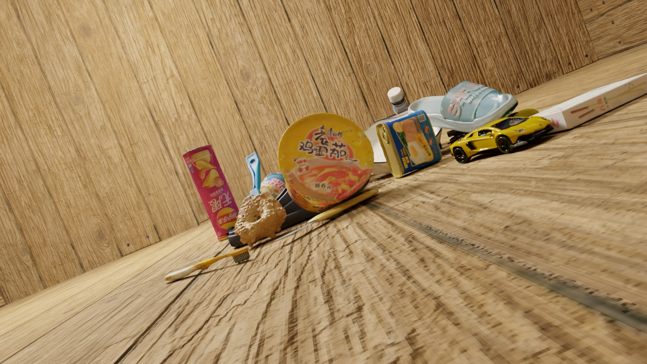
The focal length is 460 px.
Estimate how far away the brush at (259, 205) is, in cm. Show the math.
Edges: (256, 152), (241, 242)
Actual span across the line of sight: about 15.2 cm
Span in the image = sqrt((256 - 241)^2 + (242 - 152)^2) = 91 px
Distance from the camera = focal length * actual span / span in the image = 460 * 15.2 / 91 = 76.8 cm
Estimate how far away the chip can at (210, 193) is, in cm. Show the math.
Edges: (189, 150), (226, 238)
Actual span across the line of sight: about 21.7 cm
Span in the image = sqrt((226 - 189)^2 + (238 - 150)^2) = 95 px
Distance from the camera = focal length * actual span / span in the image = 460 * 21.7 / 95 = 105.1 cm
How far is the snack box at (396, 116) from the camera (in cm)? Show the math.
Edges: (367, 131), (442, 129)
Actual span across the line of sight: about 17.9 cm
Span in the image = sqrt((442 - 367)^2 + (131 - 129)^2) = 75 px
Distance from the camera = focal length * actual span / span in the image = 460 * 17.9 / 75 = 109.8 cm
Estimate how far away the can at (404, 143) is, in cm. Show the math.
Edges: (400, 117), (418, 169)
Actual span across the line of sight: about 9.7 cm
Span in the image = sqrt((418 - 400)^2 + (169 - 117)^2) = 55 px
Distance from the camera = focal length * actual span / span in the image = 460 * 9.7 / 55 = 81.1 cm
